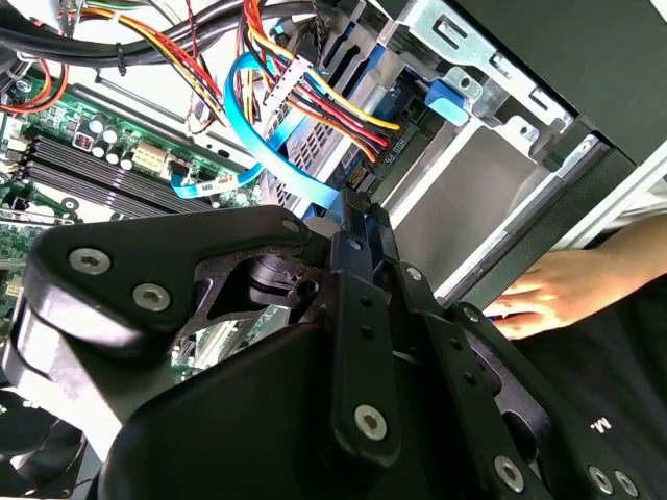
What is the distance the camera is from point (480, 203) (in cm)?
22.2

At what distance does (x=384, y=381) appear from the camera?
0.074 metres

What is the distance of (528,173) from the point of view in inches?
7.62

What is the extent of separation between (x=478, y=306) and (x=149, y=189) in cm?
23.6

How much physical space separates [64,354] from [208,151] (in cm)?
25.4

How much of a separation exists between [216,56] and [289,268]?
20.2cm

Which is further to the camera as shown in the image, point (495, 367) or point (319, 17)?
point (319, 17)

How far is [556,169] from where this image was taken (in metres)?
0.167

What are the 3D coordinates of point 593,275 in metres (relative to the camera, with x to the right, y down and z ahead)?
(0.275, 0.029, 0.429)

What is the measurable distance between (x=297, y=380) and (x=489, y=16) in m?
0.119

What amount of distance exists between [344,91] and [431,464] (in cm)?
16.8

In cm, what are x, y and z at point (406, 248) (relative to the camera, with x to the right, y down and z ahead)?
(4.9, 0.0, 27.3)

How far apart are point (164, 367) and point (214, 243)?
2.8 centimetres

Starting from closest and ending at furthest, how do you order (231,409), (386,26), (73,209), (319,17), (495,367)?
(231,409) < (495,367) < (386,26) < (319,17) < (73,209)

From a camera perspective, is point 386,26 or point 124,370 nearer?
point 124,370

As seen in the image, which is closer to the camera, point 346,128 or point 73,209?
point 346,128

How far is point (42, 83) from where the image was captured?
24.9 cm

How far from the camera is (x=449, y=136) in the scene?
0.560 feet

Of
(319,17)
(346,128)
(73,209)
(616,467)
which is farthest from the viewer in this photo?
(73,209)

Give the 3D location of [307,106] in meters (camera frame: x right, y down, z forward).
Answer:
(-0.009, -0.050, 0.145)

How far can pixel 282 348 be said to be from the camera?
0.080 m

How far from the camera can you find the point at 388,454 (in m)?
0.061

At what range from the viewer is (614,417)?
1.921ft
